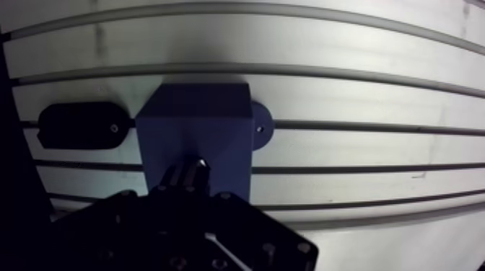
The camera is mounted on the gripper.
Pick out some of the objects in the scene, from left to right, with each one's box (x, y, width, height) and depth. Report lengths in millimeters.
- black plastic part: [38, 102, 93, 47]; 229 mm
- blue box: [136, 84, 118, 116]; 168 mm

